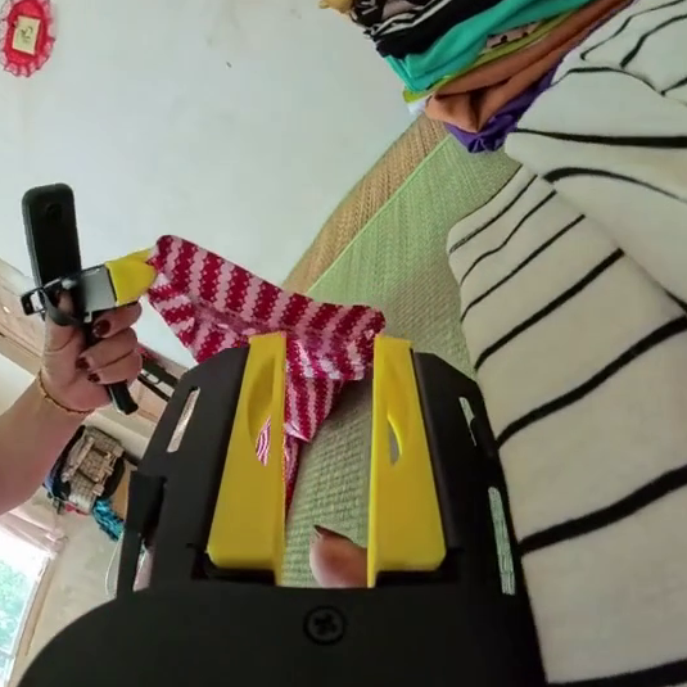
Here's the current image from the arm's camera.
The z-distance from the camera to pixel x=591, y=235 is 8.6 centimetres.
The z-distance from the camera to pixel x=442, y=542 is 6.3 centimetres.
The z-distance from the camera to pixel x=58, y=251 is 23.4 centimetres.
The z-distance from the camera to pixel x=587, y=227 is 8.9 centimetres.
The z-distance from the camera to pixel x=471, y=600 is 4.7 centimetres.
